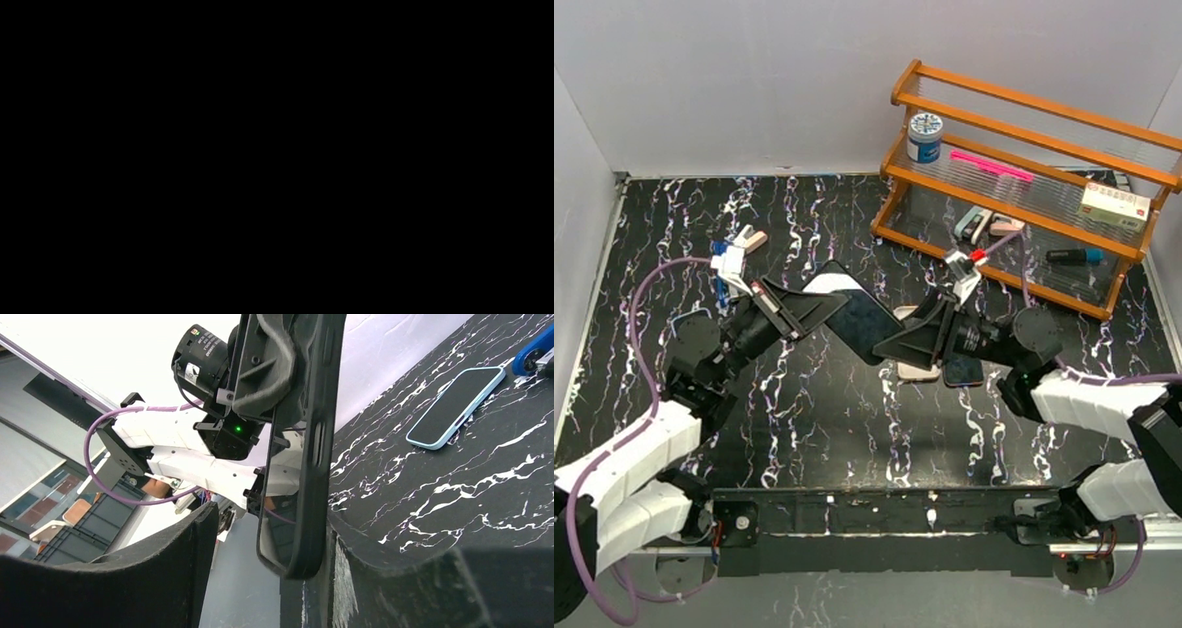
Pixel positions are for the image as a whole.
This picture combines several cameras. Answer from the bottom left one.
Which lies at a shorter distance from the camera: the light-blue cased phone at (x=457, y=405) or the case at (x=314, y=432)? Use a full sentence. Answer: In this photo, of the light-blue cased phone at (x=457, y=405) and the case at (x=314, y=432), the one closer to the camera is the case.
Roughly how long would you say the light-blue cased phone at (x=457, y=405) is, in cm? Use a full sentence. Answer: The true length of the light-blue cased phone at (x=457, y=405), not its pixel size, is 15.8cm.
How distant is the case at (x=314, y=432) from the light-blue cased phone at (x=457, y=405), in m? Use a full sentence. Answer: Taking depth into account, the light-blue cased phone at (x=457, y=405) and the case at (x=314, y=432) are 0.416m apart.
